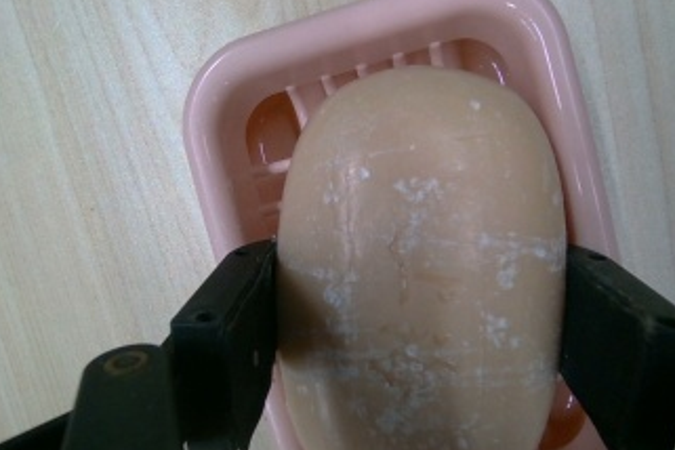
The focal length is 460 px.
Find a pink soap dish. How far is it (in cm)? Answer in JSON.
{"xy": [484, 30], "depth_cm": 9.5}
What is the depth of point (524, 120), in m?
0.079
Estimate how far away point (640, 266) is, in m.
0.127
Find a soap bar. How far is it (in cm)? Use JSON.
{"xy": [421, 228], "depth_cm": 7.2}
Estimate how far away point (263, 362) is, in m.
0.080
